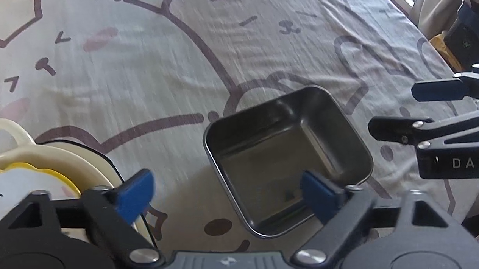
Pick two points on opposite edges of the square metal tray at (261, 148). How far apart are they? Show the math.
Actual span ≈ 13.4 cm
Opposite edges: (226, 191), (348, 119)
Apparent span = √((348 - 226)² + (191 - 119)²) = 142 px
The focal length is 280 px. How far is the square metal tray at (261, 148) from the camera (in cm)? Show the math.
Depth = focal length × actual span / apparent span = 280 × 13.4 / 142 = 26.4 cm
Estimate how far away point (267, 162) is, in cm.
27.3
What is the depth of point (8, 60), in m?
0.28
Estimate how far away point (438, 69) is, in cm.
42.6
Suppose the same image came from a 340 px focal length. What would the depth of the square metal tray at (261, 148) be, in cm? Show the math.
Depth = focal length × actual span / apparent span = 340 × 13.4 / 142 = 32.1 cm
